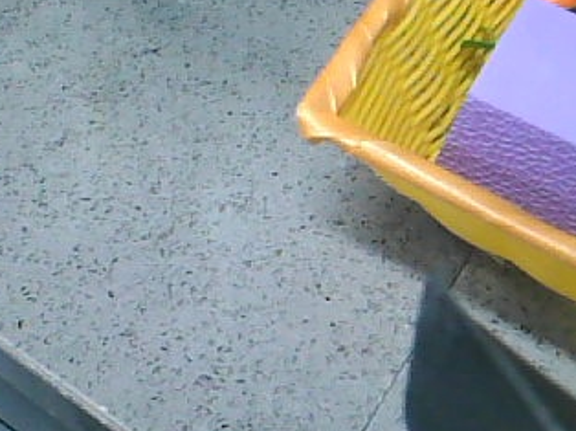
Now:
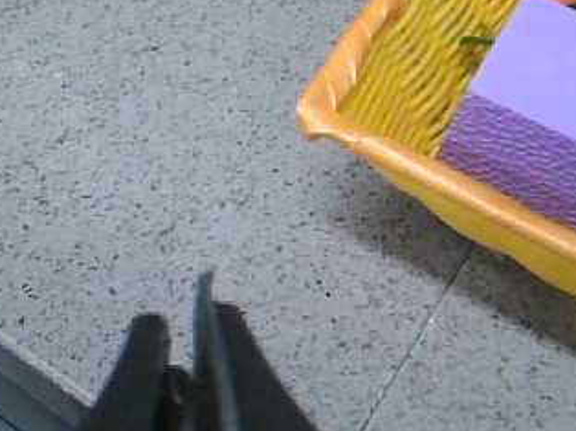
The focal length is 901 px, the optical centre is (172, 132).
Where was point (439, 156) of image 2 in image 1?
[439, 161]
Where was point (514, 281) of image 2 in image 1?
[514, 286]
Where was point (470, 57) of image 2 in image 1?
[471, 61]
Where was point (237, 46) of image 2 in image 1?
[237, 49]
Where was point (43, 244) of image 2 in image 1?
[42, 247]
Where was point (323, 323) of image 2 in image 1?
[322, 327]
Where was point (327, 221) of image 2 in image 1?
[327, 224]
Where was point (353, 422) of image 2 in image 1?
[352, 427]
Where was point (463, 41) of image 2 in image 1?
[463, 45]
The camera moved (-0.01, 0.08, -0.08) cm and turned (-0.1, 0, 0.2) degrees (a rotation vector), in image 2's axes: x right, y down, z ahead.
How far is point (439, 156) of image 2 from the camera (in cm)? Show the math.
Match in image 1: (439, 161)
Lens distortion: small
With the camera's turn undone = (439, 161) rotated by (0.1, 0, -0.2) degrees = (439, 158)
Parallax in y = 158 - 156 = 2 px, too small to triangulate
Estimated depth ≈ 32.4 cm
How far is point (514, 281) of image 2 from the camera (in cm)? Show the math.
Match in image 1: (514, 286)
Lens distortion: small
With the camera's turn undone = (514, 286) rotated by (0.1, 0, -0.2) degrees = (514, 283)
Parallax in y = 283 - 281 = 2 px, too small to triangulate
Estimated depth ≈ 33.8 cm
